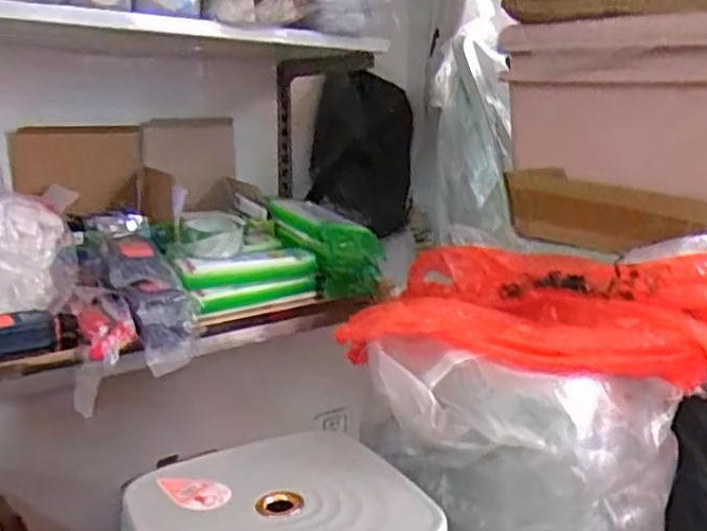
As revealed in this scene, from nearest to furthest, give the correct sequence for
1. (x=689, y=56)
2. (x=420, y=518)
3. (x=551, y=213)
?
1. (x=420, y=518)
2. (x=689, y=56)
3. (x=551, y=213)

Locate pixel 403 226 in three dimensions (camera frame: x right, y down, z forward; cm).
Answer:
(10.2, -7.9, 145.5)

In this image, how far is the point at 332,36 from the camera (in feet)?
3.217

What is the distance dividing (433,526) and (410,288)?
425 millimetres

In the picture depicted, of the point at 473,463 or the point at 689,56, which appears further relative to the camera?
the point at 689,56

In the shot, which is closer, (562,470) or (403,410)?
(562,470)

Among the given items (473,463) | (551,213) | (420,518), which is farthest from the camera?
(551,213)

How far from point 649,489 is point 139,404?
2.404 ft

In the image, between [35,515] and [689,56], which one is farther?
[35,515]

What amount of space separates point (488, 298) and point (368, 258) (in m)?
0.202

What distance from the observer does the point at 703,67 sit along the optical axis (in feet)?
2.992

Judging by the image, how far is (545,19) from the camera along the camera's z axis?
1.052 m

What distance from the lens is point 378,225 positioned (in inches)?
56.55

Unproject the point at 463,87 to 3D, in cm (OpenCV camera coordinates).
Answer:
(18.6, -30.1, 122.2)

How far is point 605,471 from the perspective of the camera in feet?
2.436

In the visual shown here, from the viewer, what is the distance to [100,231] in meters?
0.979

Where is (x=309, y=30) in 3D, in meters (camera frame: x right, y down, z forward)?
(-0.056, -0.302, 0.935)

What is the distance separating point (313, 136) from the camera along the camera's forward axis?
1.301 m

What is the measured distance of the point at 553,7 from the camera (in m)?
1.035

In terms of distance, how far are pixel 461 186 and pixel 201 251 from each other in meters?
0.520

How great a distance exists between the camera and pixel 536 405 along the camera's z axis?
738mm

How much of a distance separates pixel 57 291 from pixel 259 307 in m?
0.250

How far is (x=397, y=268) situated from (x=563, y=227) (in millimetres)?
444
